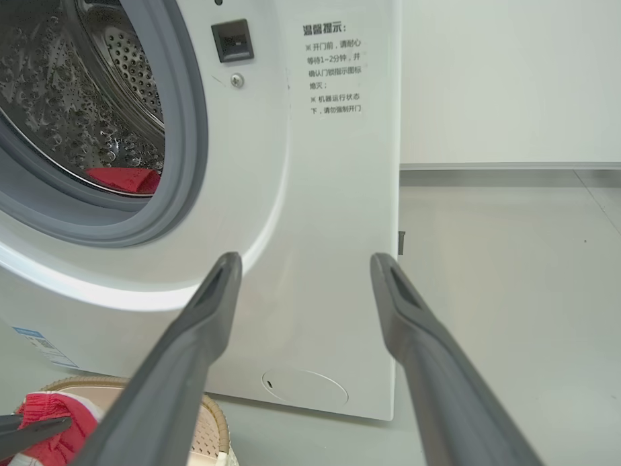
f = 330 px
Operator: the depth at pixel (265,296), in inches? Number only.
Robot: 11.5
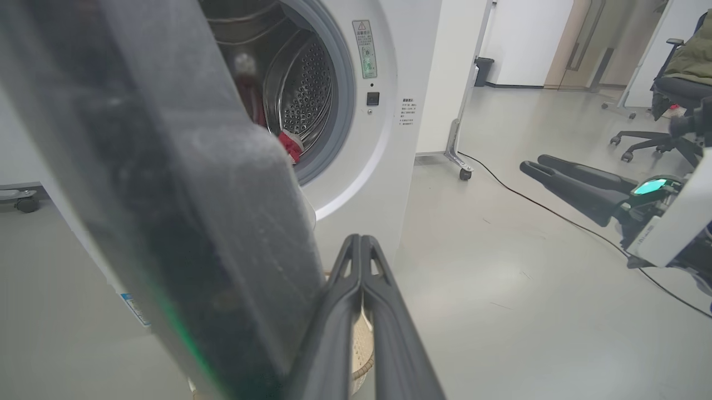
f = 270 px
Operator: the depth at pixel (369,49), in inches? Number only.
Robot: 15.6
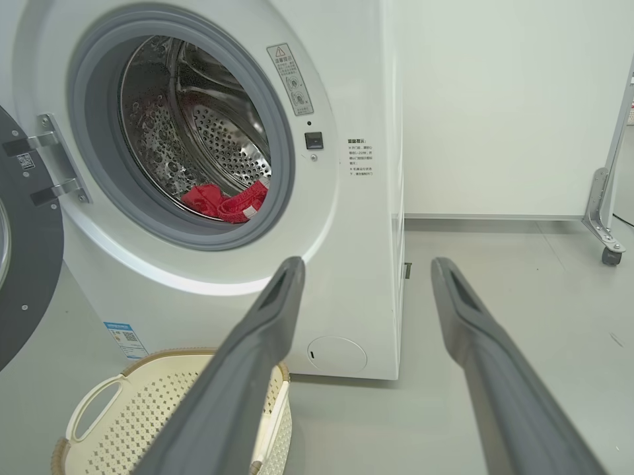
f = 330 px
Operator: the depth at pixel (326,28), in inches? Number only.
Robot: 13.1
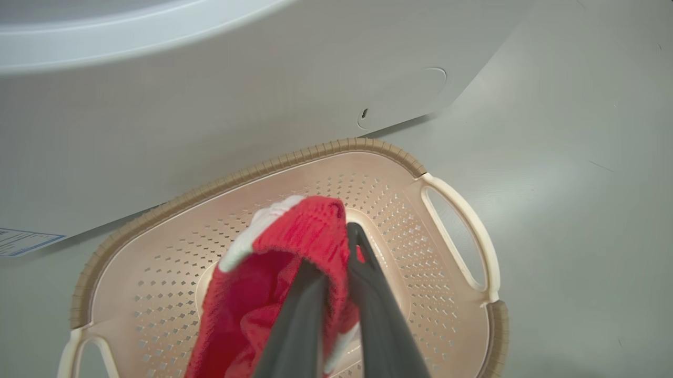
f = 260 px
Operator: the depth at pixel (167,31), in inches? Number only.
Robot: 4.5
